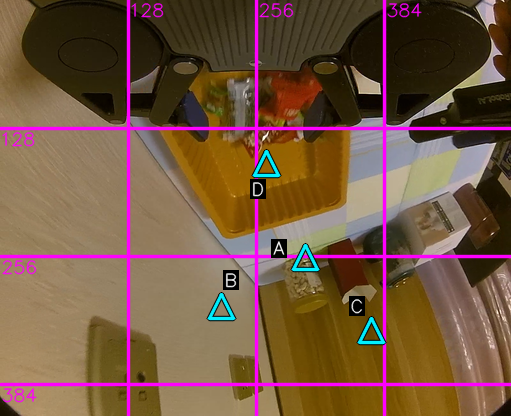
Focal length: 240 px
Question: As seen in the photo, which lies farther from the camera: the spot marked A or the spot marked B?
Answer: The spot marked A.

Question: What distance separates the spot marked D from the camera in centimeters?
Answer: 38.6 cm.

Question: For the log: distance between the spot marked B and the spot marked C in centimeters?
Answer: 45.8 cm.

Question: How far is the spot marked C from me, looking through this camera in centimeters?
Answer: 55.2 cm.

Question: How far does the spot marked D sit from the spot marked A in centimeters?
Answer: 35.7 cm.

